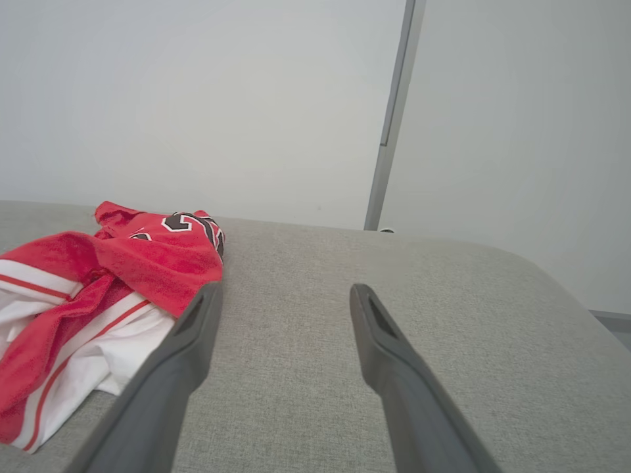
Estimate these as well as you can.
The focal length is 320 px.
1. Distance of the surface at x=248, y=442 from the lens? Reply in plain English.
Close to 0.194 meters.
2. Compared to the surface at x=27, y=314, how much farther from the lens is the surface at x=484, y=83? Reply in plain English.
Approximately 0.440 meters.
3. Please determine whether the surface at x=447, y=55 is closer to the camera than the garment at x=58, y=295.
No.
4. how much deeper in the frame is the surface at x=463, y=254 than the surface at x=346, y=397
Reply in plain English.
The surface at x=463, y=254 is 0.225 meters farther back.
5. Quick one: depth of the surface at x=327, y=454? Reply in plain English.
Maybe 0.196 meters.
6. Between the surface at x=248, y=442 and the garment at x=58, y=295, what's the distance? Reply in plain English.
It's about 0.158 meters.
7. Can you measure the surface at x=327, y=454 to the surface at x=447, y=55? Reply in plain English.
Estimated: 0.650 meters.
